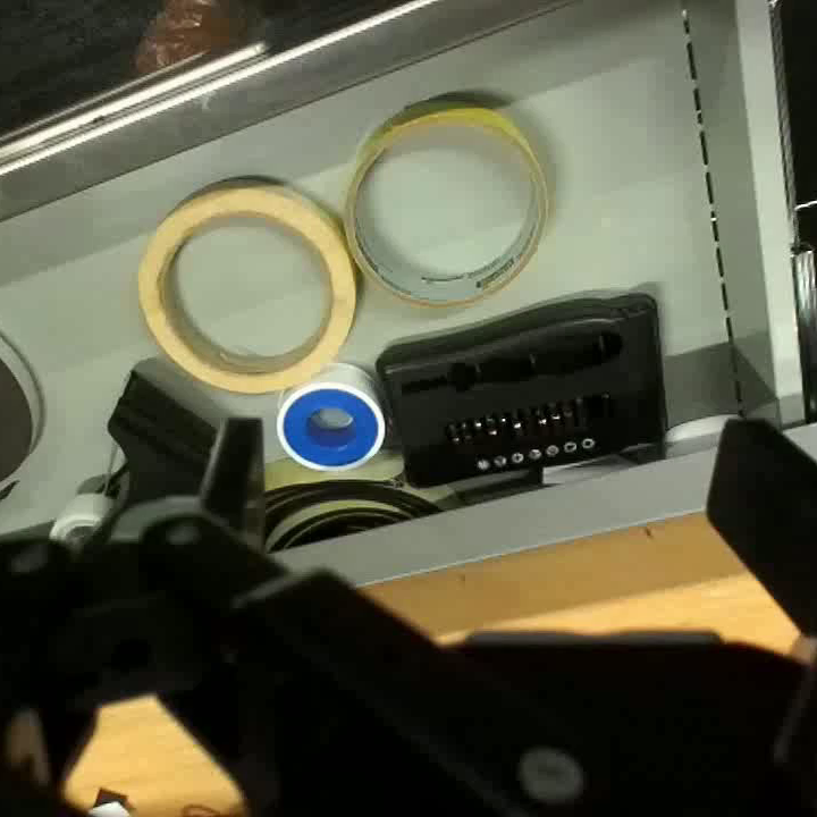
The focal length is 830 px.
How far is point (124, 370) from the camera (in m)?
0.421
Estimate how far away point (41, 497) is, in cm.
46.8
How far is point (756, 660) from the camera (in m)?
0.093
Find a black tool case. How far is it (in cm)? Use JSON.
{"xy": [520, 386], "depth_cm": 39.4}
